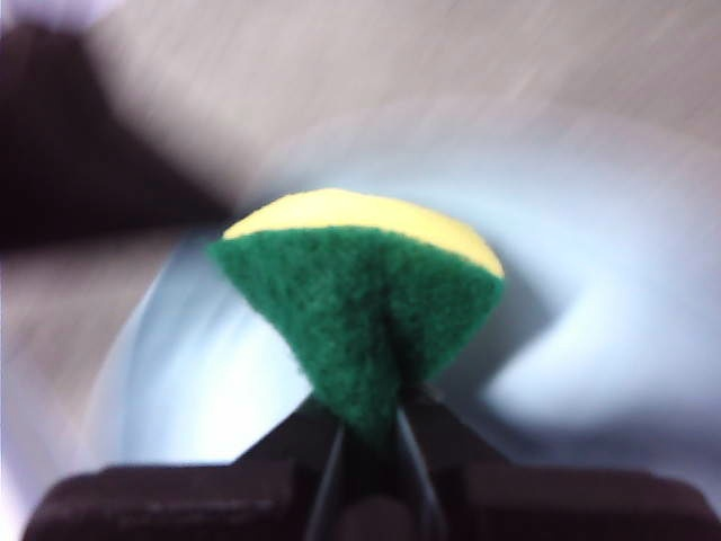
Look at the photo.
Does the sponge stretch wider than 20 millimetres? Write 1 for yes and 0 for no.
1

